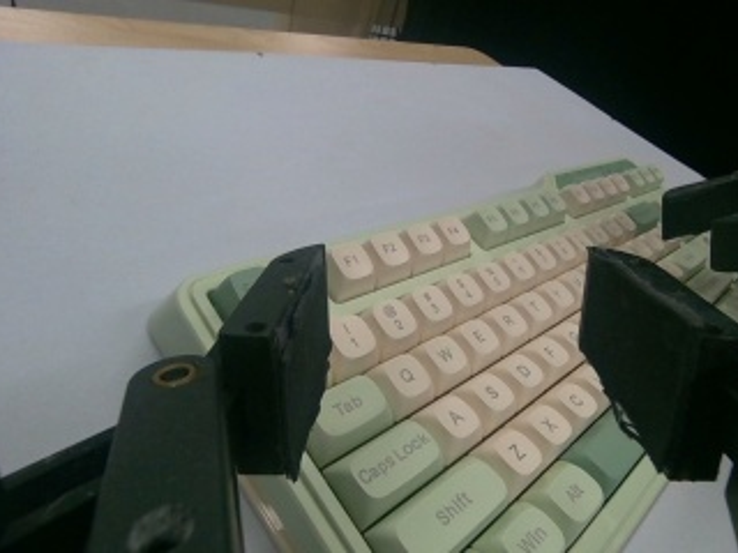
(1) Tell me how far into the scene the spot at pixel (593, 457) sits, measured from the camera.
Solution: Roughly 15.5 centimetres.
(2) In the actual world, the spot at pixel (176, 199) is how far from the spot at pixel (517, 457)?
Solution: Roughly 18.3 centimetres.
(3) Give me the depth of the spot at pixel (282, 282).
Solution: Roughly 7.8 centimetres.
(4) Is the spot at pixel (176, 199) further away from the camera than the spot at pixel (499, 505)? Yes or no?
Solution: Yes.
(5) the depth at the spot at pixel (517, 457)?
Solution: Roughly 14.5 centimetres.
